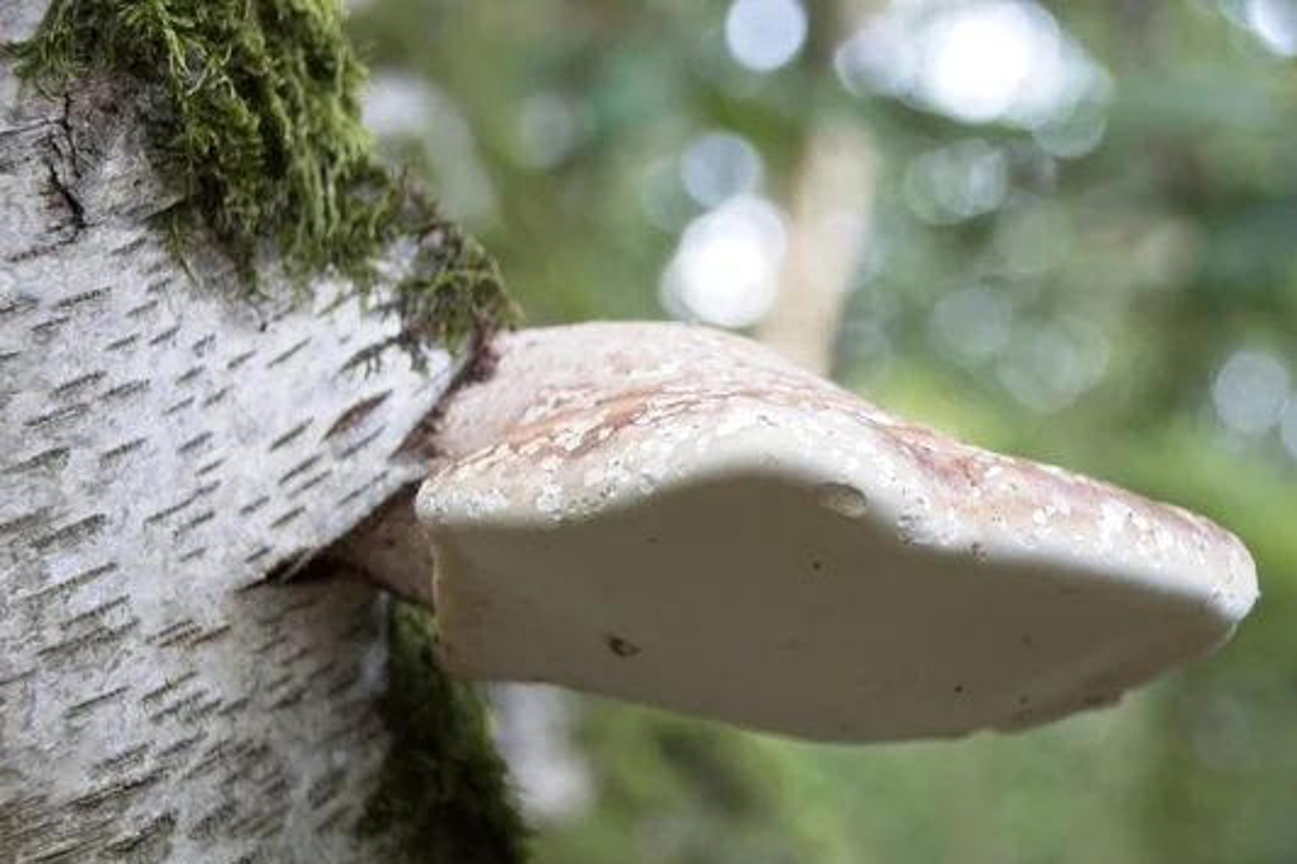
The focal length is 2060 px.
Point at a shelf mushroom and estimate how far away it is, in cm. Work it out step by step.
Position in the image: (784, 551)
Edges: (375, 522), (1237, 624)
Apparent span = sqrt((1237 - 375)**2 + (624 - 522)**2) = 868 px
Actual span ~ 14.5 cm
Distance = focal length * actual span / apparent span = 2060 * 14.5 / 868 = 34.4 cm
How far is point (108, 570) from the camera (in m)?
0.356
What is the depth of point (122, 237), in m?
0.366
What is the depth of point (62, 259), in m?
0.357
